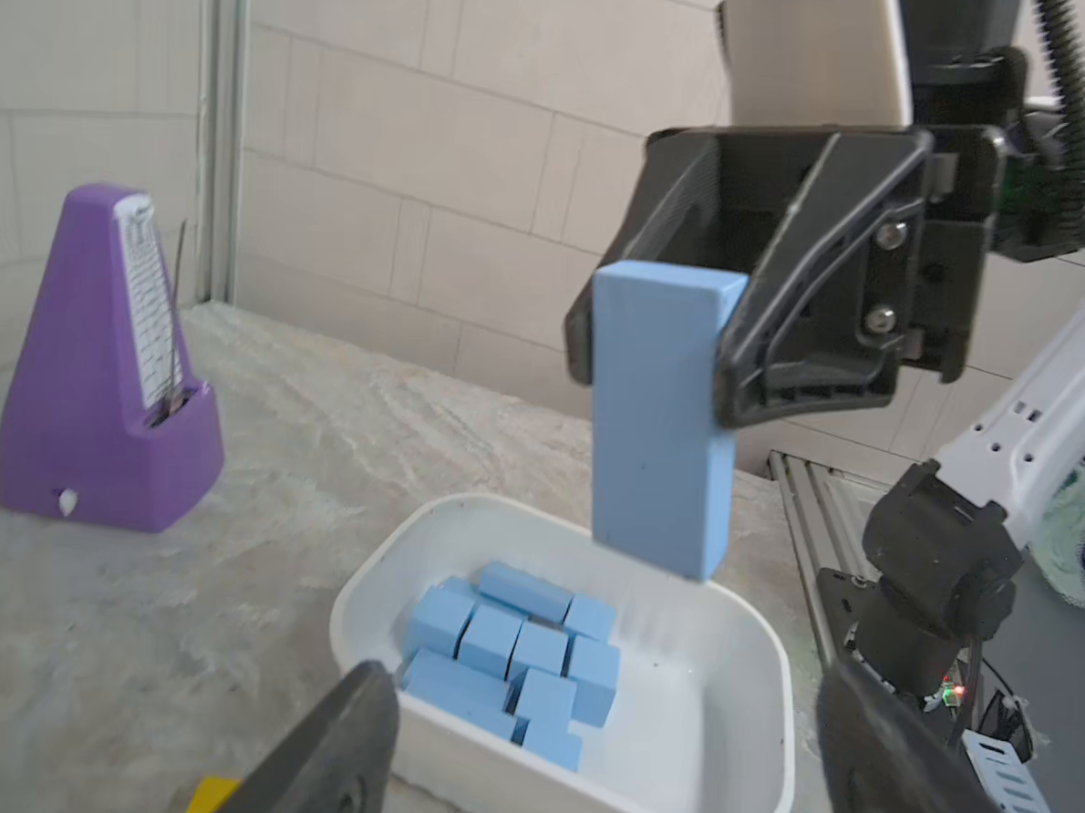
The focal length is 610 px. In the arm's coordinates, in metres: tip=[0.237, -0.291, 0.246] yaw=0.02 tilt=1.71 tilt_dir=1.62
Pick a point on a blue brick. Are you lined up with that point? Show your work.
Blue brick: at (661, 440)
Going straight down, the gripper lands: below the image
Offset right in the image ≈ 0.008 m
Offset up in the image ≈ 0.045 m
Image right, in the arm's axes = (cos(yaw), sin(yaw)) = (cos(0.02), sin(0.02)) = (1.000, 0.020)
Image up, in the arm's axes = (-sin(yaw), cos(yaw)) = (-0.020, 1.000)
Move = offset right × image right + offset up × image up = 0.008 × (1.000, 0.020) + 0.045 × (-0.020, 1.000) = (0.007, 0.045) m
New position = tip + move = (0.237, -0.291) + (0.007, 0.045) = (0.244, -0.246) m
Length of the move = √(0.007² + 0.045²) = 0.046 m
Lined up (within 0.02 m)? 0.046 ≥ 0.02, so no
